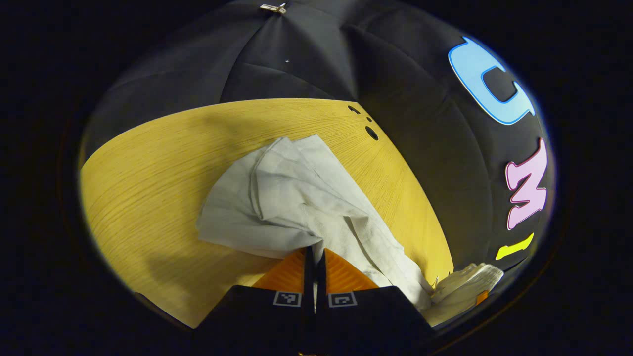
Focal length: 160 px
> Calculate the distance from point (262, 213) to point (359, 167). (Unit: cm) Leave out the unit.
20
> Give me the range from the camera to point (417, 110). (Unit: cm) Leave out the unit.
36
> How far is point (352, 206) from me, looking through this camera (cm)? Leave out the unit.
18
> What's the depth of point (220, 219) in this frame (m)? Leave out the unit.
0.11
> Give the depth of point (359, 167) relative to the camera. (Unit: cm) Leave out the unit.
27
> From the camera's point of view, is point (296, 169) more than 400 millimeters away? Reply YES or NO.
NO
